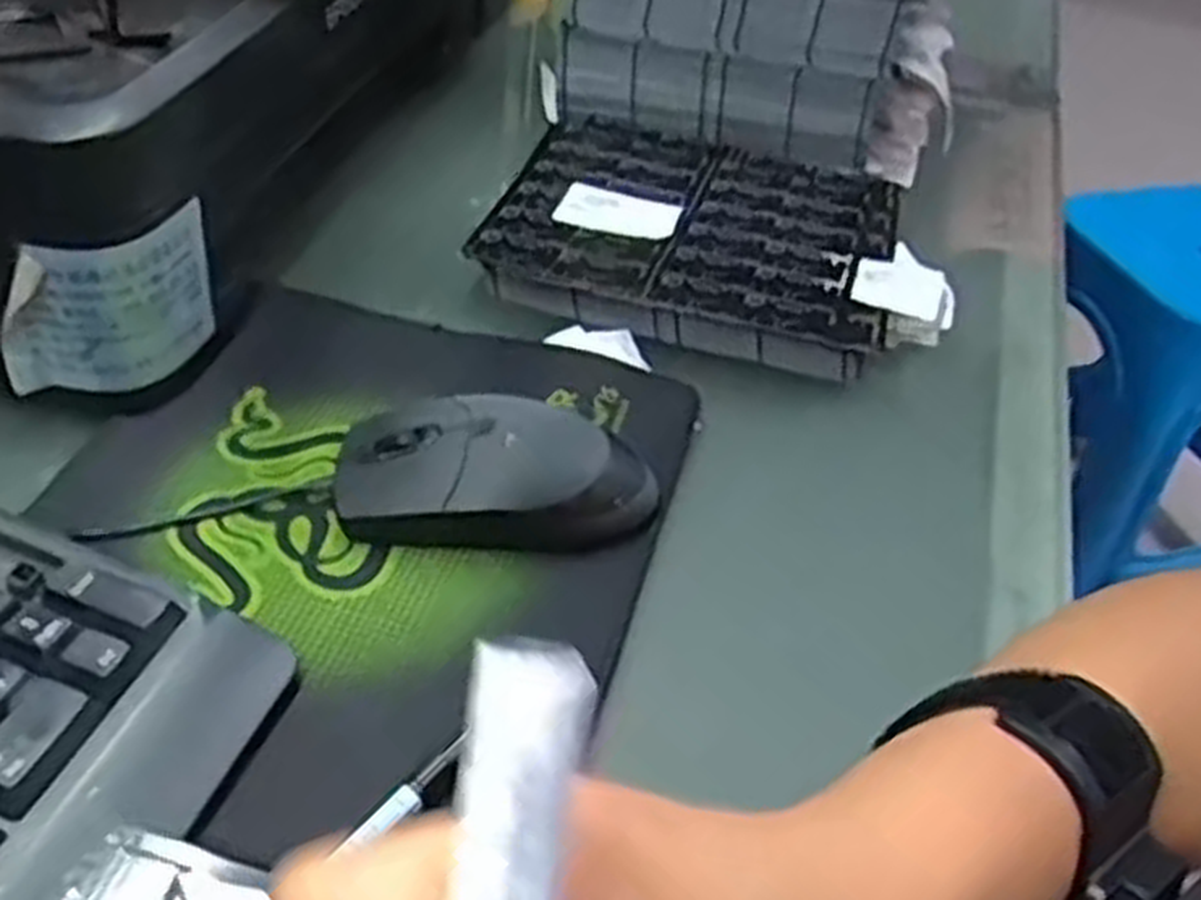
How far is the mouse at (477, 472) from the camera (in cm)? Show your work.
Endpoints: (335, 465), (657, 482)
Real span: about 11.4 cm
Span in pixels = sqrt((657 - 335)^2 + (482 - 465)^2) = 322 px
Focal length: about 1190 px
Depth = focal length * real span / span in pixels = 1190 * 11.4 / 322 = 42.1 cm
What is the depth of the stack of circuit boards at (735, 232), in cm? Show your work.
Endpoints: (479, 222), (948, 329)
Real span: about 23.4 cm
Span in pixels = sqrt((948 - 479)^2 + (329 - 222)^2) = 481 px
Depth = focal length * real span / span in pixels = 1190 * 23.4 / 481 = 57.9 cm
